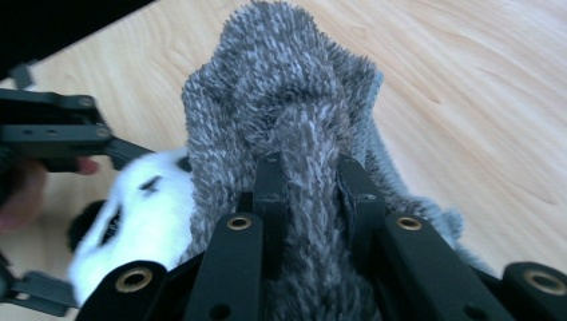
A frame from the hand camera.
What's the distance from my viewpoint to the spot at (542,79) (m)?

0.220 meters

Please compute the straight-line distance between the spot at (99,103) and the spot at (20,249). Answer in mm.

147 millimeters

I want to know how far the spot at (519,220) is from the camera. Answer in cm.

18.2 centimeters

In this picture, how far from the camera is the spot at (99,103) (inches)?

11.7 inches

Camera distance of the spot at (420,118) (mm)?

225 millimeters

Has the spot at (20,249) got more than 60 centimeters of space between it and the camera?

No

